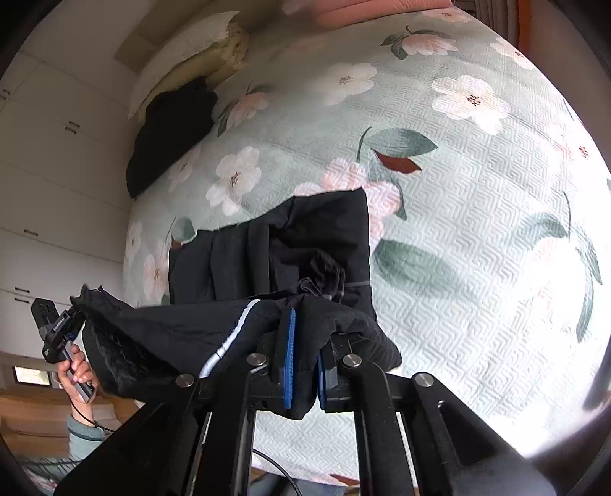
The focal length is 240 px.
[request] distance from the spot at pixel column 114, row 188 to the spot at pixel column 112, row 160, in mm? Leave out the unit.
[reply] 236
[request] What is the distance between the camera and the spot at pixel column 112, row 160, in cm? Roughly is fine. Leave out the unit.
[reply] 126
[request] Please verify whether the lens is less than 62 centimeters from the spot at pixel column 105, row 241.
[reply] No
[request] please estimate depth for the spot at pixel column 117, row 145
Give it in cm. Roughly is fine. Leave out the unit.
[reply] 127
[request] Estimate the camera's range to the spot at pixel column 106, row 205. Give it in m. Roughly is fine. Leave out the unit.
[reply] 1.24
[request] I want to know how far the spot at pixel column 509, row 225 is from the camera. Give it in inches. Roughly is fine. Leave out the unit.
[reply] 10
